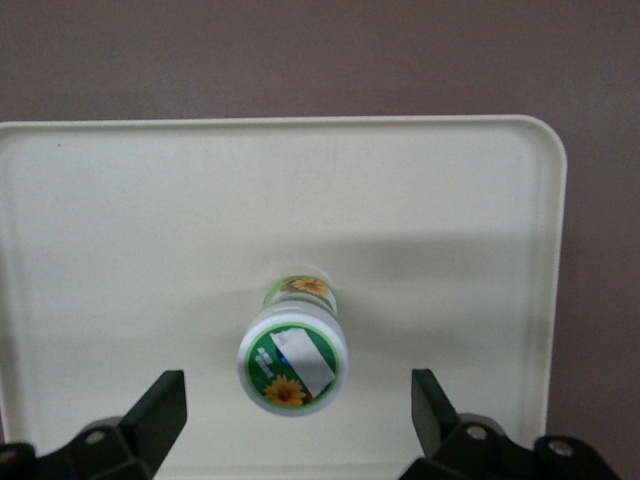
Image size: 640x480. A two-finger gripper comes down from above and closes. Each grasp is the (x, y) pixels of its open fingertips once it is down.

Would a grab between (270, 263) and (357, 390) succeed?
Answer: Yes

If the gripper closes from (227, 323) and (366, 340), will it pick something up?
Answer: Yes

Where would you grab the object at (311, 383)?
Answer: [[228, 330], [364, 350]]

